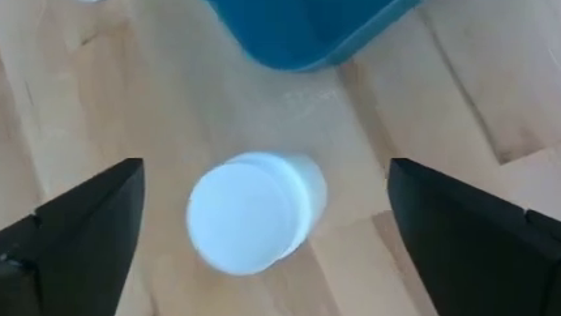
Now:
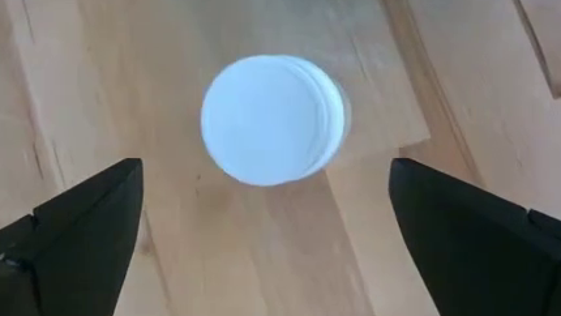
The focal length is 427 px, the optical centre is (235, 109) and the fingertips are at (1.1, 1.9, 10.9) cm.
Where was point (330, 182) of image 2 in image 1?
[313, 248]
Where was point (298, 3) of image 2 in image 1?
[268, 95]
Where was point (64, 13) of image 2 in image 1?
[67, 105]
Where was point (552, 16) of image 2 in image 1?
[490, 87]
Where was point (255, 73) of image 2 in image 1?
[232, 179]
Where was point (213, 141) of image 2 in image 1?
[200, 238]
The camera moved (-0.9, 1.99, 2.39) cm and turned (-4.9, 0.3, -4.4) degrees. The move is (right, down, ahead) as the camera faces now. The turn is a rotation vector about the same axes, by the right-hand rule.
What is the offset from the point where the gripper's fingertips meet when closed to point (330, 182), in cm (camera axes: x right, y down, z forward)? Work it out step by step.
Same point in image 1: (313, 248)
Lens distortion: small
Without the rotation = (313, 248) rotated by (4.9, -0.3, 4.4) degrees = (300, 214)
Disparity in y = 214 - 182 = 32 px
Pixels from centre = 214 - 109 = 105 px
Depth = (focal length * move down - pixels from centre * move ahead) / disparity = (427 * 1.99 - 105 * 2.39) / 32 = (849.73 - 250.95) / 32 = 598.78 / 32 = 18.7 cm
Right of the camera = (x - centre x) * depth / focal length = (330 - 235) * 18.7 / 427 = 4.2 cm
Down from the camera = (y - centre y) * depth / focal length = (182 - 109) * 18.7 / 427 = 3.2 cm
From the fingertips = (right, down, depth) - fingertips = (4.2, 3.2, 18.7) - (1.1, 1.9, 10.9) = (3.1, 1.3, 7.8) cm
Between the fingers? no
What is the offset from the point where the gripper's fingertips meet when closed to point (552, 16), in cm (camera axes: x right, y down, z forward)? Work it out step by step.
Same point in image 1: (490, 87)
Lens distortion: small
Without the rotation = (490, 87) rotated by (4.9, -0.3, 4.4) degrees = (491, 70)
Disparity in x = 491 - 552 = -61 px
Pixels from centre = 491 - 235 = 256 px
Depth = (focal length * move right - pixels from centre * move ahead) / disparity = (427 * (-0.9) - 256 * 2.39) / (-61) = (-384.3 - 611.84) / (-61) = -996.14 / (-61) = 16.3 cm
Right of the camera: about 12.3 cm
Down from the camera: about -3.6 cm
From the fingertips = (right, down, depth) - fingertips = (12.3, -3.6, 16.3) - (1.1, 1.9, 10.9) = (11.2, -5.5, 5.4) cm
Between the fingers? no
